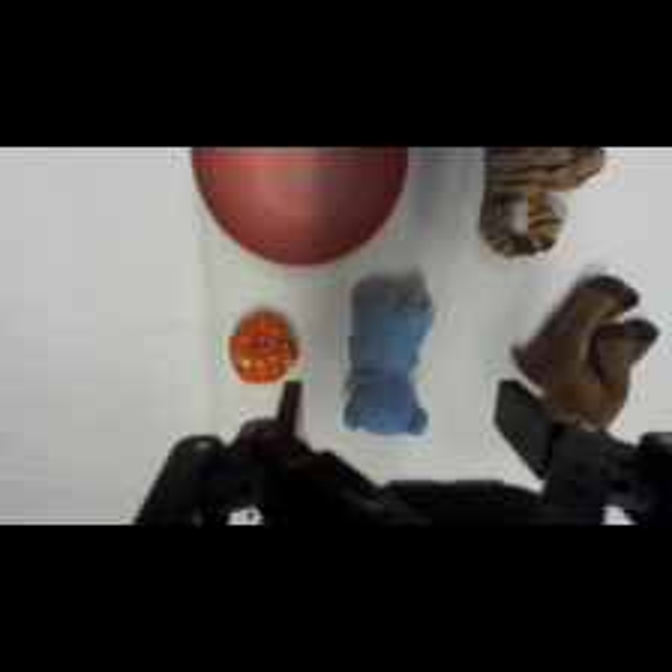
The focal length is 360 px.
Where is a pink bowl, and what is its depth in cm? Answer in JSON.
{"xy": [301, 199], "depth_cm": 34.6}
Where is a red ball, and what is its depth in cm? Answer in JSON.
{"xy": [262, 346], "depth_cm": 35.2}
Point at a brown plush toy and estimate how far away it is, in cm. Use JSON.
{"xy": [589, 349], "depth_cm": 37.4}
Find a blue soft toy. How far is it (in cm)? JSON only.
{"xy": [388, 358], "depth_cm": 35.0}
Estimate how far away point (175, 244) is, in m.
0.368
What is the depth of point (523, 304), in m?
0.384
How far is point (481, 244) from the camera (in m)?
0.365
